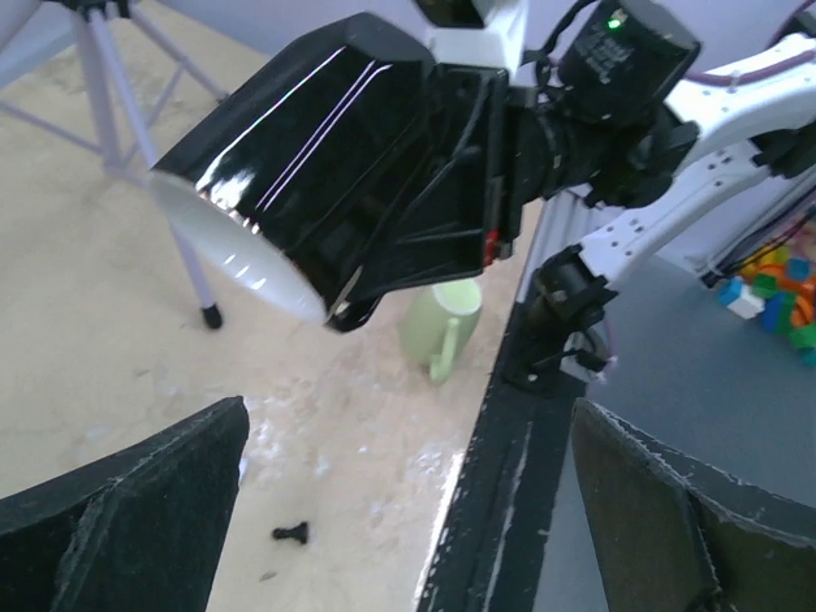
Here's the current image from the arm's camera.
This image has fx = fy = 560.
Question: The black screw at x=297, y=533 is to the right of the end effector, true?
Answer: no

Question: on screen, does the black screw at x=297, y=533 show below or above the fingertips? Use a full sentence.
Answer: In the image, the black screw at x=297, y=533 is below the fingertips.

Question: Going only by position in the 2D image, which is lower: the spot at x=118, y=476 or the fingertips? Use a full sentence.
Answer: In the 2D image, the spot at x=118, y=476 appears lower than the fingertips.

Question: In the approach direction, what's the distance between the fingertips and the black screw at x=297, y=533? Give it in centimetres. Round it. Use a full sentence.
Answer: Measured along the approach axis, the fingertips are short of the black screw at x=297, y=533 by 12 cm.

